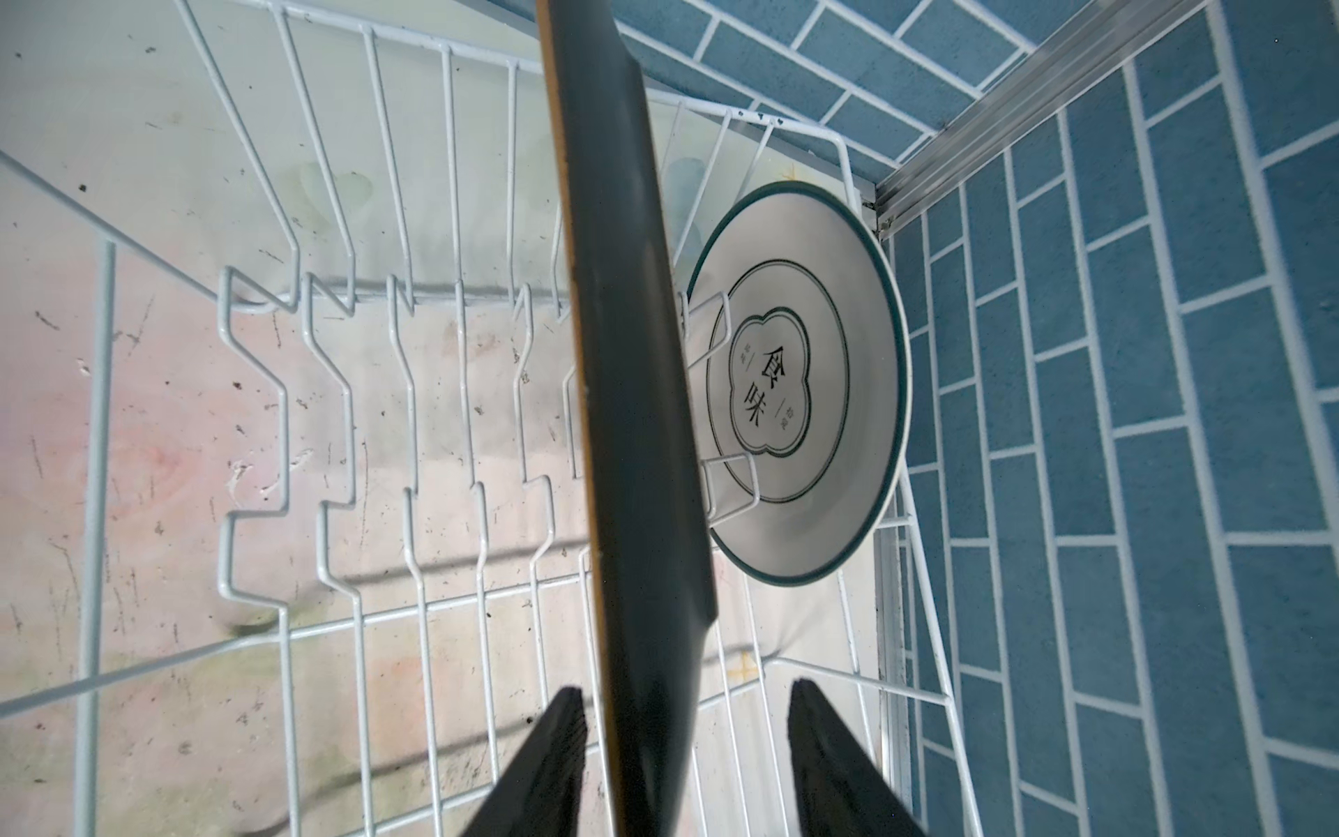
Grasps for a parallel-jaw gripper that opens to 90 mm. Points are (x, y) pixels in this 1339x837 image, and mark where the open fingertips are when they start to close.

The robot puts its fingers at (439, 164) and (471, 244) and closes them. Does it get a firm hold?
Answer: Yes

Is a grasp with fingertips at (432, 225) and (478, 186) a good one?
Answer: Yes

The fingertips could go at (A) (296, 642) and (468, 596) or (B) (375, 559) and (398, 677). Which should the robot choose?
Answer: B

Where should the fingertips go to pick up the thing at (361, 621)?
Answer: [[333, 691], [398, 669]]

